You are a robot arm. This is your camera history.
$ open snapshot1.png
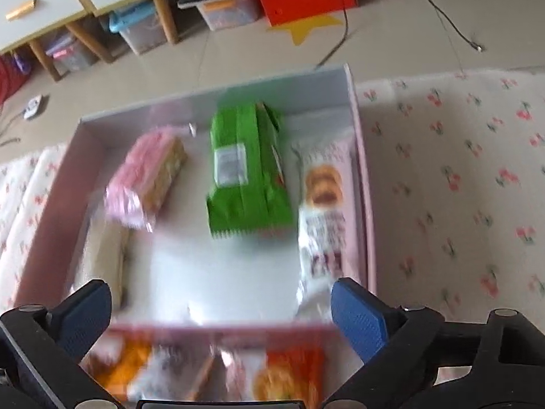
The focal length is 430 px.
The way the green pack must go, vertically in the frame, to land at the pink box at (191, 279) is down.
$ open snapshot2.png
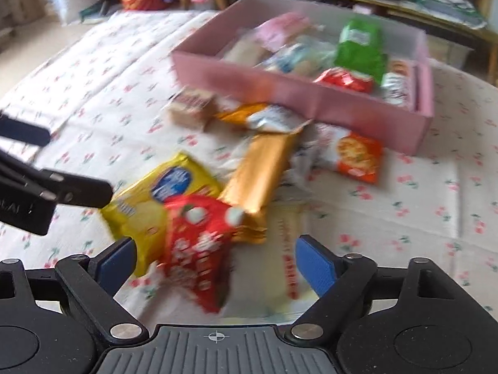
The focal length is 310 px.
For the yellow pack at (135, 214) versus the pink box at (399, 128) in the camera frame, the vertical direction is down.
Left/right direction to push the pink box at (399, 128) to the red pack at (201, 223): left.
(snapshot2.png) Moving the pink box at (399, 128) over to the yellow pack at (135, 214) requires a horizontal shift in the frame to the left.
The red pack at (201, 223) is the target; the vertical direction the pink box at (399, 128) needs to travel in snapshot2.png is down.
